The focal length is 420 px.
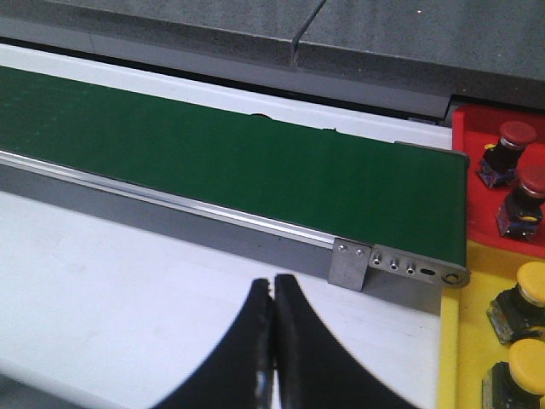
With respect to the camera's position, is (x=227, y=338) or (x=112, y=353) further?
(x=112, y=353)

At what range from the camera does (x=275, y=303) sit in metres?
0.096

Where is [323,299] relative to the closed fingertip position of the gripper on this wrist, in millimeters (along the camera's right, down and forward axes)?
(48, 69, 287)

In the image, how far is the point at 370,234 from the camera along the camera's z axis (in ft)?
1.209

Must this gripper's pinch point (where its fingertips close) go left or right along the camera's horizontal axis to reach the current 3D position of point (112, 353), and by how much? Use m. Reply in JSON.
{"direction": "left", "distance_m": 0.139}

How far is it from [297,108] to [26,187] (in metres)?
0.378

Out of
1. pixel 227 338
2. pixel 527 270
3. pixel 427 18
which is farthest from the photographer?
pixel 427 18

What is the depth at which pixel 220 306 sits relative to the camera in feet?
1.310

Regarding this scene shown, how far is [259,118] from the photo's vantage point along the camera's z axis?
1.619 feet

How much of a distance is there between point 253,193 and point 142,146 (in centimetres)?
14.3

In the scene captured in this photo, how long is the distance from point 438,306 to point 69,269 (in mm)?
366

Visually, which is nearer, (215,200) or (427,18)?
(215,200)

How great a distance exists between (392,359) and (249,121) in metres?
0.290

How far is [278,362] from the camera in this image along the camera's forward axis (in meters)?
0.088

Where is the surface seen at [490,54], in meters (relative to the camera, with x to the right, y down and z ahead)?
(0.288, -0.182, 0.552)

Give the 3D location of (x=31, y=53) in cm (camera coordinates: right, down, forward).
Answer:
(-42.3, -25.0, 75.0)

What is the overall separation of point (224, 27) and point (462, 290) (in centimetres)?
46.5

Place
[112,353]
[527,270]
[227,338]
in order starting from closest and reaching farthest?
[227,338]
[527,270]
[112,353]

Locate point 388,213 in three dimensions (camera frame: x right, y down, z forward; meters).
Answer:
(0.110, 0.017, 0.387)

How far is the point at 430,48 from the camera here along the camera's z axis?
56.6 centimetres

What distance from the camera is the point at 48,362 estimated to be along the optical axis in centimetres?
36.1

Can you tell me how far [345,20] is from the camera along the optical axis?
0.633m

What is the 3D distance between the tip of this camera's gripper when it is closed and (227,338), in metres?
0.037

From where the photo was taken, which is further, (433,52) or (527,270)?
(433,52)

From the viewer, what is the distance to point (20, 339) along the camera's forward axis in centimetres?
37.6

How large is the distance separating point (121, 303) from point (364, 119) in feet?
1.343

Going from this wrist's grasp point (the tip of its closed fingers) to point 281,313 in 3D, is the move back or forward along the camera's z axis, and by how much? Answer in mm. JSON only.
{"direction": "back", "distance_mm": 26}
